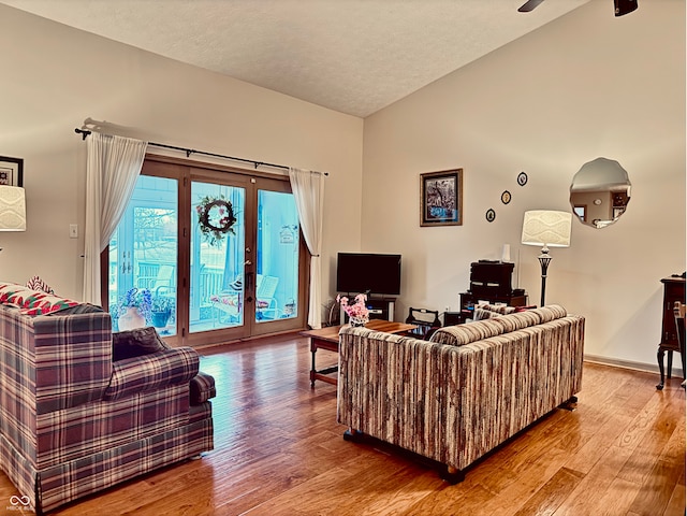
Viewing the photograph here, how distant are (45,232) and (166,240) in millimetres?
1175

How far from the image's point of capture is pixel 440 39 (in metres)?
5.35

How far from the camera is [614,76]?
4.94 meters

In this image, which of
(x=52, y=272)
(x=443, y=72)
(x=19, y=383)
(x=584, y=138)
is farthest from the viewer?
(x=443, y=72)

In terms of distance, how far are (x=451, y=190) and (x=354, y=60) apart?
2.09m

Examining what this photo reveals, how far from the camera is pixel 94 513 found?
2158 millimetres

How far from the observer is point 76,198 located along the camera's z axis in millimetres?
4469

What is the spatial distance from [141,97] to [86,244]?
1.64 meters

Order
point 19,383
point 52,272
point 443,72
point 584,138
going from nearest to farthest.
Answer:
point 19,383 < point 52,272 < point 584,138 < point 443,72

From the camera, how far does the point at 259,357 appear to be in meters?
5.09

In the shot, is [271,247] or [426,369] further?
[271,247]

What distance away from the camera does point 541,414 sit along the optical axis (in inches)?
126

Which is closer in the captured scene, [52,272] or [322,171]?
[52,272]

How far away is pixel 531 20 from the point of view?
17.3 ft

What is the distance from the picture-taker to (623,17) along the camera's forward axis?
16.0 ft

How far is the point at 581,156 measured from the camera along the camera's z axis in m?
5.20

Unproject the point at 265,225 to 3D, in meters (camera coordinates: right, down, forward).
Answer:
(-1.03, -0.43, 6.18)

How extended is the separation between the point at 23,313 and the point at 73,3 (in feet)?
10.4

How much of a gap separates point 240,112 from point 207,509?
4.66 metres

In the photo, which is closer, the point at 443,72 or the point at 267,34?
the point at 267,34

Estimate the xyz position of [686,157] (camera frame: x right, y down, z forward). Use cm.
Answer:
(314, -92, 429)

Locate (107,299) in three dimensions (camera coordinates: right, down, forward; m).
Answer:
(-2.37, 0.42, 4.71)

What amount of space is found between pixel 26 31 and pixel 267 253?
336 centimetres
